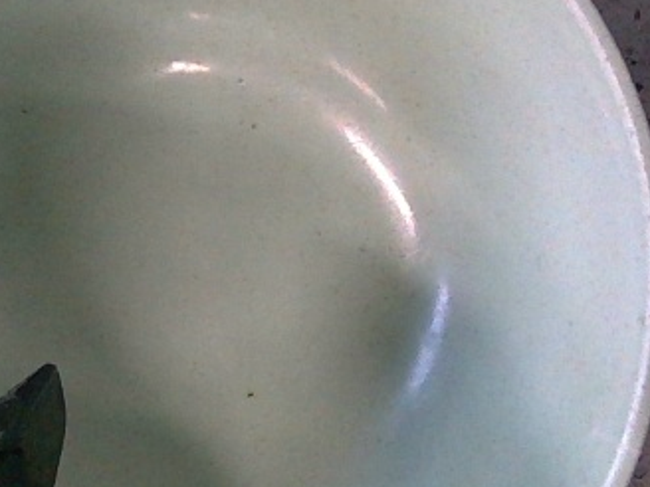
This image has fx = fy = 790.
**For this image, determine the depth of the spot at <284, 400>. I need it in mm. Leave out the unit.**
155

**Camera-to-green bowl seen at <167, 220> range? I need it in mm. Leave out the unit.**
155

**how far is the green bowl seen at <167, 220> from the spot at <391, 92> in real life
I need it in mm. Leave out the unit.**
50

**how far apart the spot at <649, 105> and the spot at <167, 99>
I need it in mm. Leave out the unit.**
97

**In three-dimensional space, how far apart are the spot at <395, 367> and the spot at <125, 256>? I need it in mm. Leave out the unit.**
57

